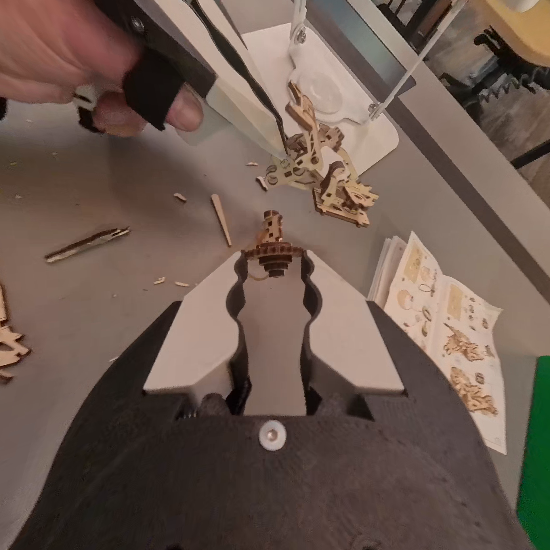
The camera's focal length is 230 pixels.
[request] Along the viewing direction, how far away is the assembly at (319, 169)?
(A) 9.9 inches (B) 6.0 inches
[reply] B
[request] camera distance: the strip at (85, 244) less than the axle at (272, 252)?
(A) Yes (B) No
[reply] B
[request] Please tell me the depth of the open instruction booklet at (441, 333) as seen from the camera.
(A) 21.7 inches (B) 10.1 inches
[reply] B
